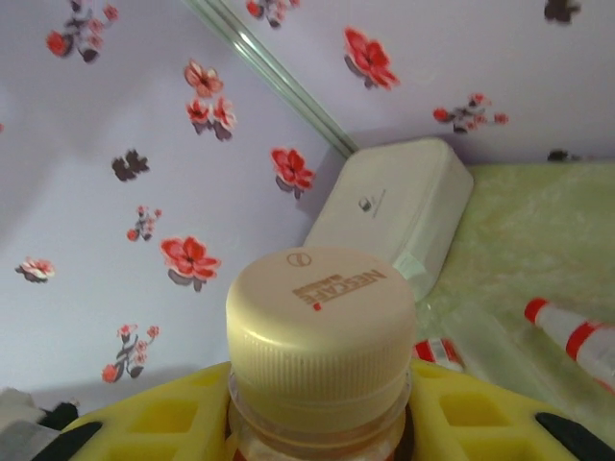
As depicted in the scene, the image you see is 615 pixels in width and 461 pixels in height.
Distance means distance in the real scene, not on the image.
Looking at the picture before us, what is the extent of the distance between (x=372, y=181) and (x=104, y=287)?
48.5 centimetres

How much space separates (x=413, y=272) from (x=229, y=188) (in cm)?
37.8

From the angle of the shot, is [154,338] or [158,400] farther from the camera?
[154,338]

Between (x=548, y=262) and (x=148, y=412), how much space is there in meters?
0.515

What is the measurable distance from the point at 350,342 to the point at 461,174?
1.901 feet

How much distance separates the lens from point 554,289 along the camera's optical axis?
44.4 cm

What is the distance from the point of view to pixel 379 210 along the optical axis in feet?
1.970

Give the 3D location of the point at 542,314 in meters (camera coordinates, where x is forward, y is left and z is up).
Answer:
(0.411, -0.258, -0.093)

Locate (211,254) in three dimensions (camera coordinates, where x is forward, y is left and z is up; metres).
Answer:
(0.711, 0.187, -0.045)

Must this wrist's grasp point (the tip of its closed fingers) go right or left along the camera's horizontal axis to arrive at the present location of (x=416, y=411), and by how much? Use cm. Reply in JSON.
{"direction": "right", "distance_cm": 1.7}

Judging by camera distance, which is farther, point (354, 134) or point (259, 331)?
point (354, 134)

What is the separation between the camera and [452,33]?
0.465m

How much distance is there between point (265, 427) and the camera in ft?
0.221

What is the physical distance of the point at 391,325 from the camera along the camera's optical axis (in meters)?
0.066

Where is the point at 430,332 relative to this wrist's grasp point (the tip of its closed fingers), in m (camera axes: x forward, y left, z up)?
(0.428, -0.166, -0.105)

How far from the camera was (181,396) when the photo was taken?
0.238ft

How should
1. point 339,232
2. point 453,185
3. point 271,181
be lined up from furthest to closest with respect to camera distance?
point 271,181 > point 339,232 > point 453,185

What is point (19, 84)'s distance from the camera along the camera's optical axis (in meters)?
0.525

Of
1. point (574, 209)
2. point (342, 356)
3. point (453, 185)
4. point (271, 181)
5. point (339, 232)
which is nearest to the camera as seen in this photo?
point (342, 356)

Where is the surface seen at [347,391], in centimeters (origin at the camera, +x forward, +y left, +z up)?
(6.3, -0.6, -2.7)

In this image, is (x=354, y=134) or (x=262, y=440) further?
(x=354, y=134)

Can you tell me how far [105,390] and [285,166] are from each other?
20.63 inches

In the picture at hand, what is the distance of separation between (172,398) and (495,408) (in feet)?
0.198

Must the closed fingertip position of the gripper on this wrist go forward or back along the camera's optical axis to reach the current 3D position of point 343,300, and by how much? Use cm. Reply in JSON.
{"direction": "back", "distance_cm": 2.3}

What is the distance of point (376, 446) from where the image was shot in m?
0.070

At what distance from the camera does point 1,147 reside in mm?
523

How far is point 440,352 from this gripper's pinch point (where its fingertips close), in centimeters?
39.4
